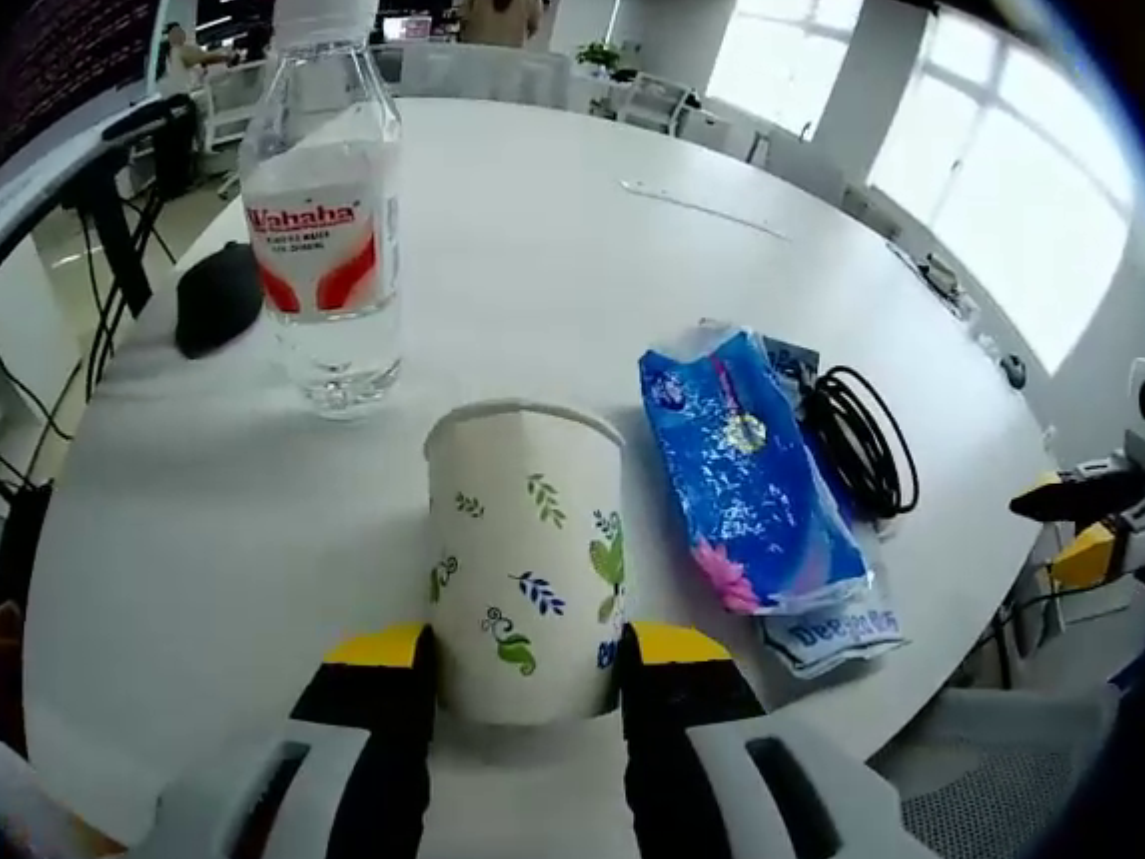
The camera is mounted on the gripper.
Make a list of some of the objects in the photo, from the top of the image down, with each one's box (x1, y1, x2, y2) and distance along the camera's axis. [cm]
office chair: [617, 72, 693, 136], 237.5 cm
black computer mouse: [174, 242, 264, 360], 18.2 cm
blue tissue packet: [639, 330, 871, 615], 15.1 cm
coiled black cable: [799, 366, 919, 519], 23.5 cm

